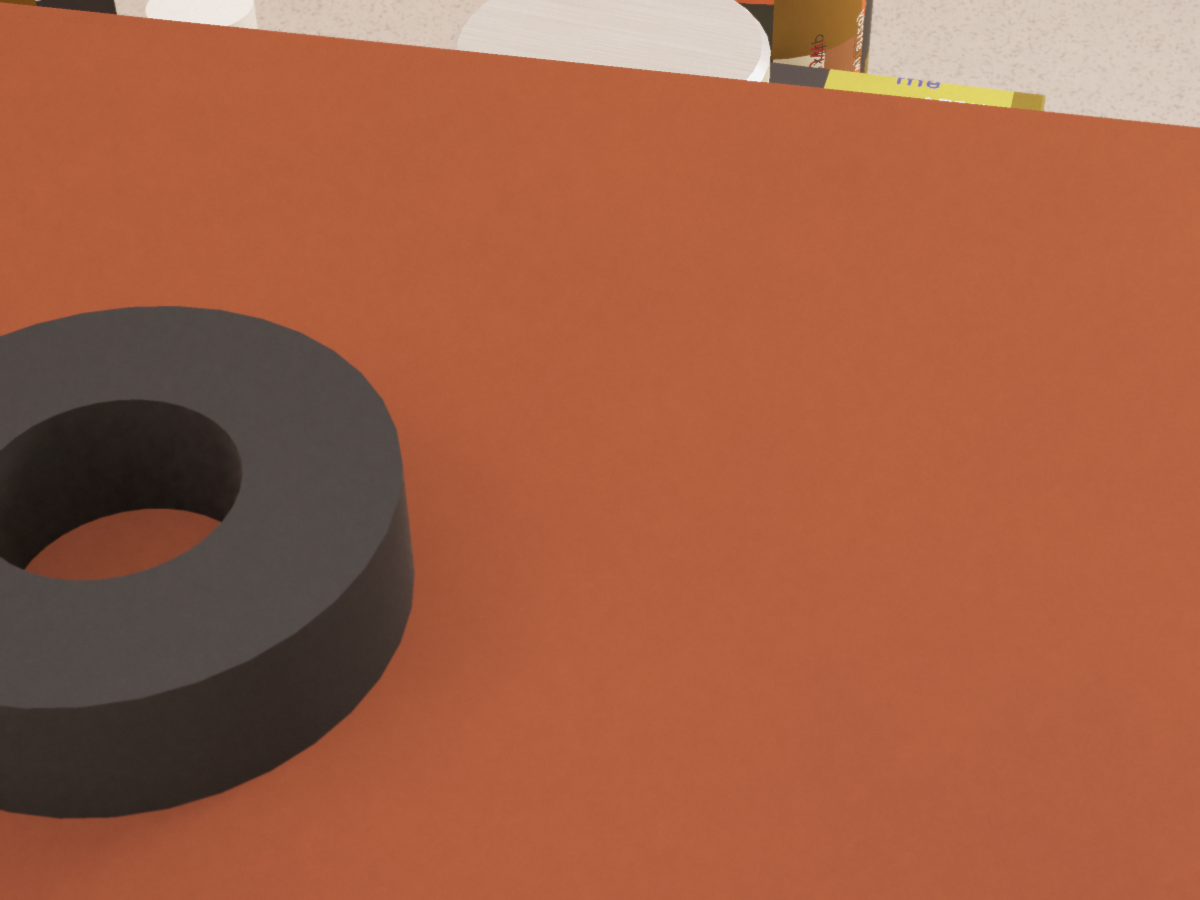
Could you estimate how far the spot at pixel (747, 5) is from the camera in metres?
~0.600 m.

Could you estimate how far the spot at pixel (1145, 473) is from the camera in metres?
~0.270 m.

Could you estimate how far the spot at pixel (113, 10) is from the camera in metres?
~0.580 m.

